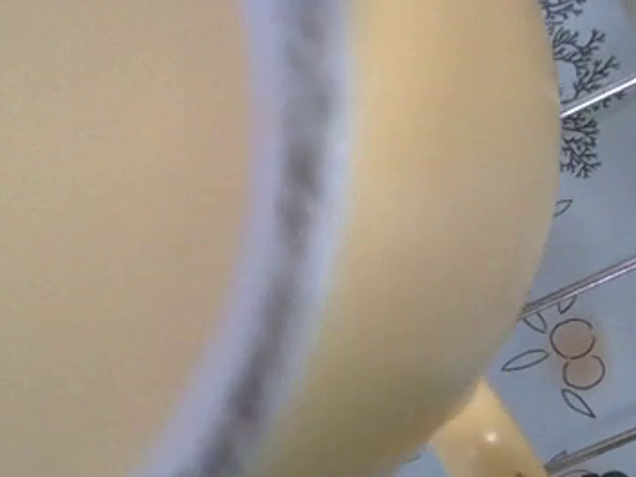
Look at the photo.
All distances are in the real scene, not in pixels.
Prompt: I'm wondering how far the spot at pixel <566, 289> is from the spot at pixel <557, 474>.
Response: Somewhere around 4.3 centimetres.

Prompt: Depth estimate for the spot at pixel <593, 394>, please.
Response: About 16.5 centimetres from the camera.

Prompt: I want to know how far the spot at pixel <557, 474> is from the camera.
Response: That's 17.1 centimetres.

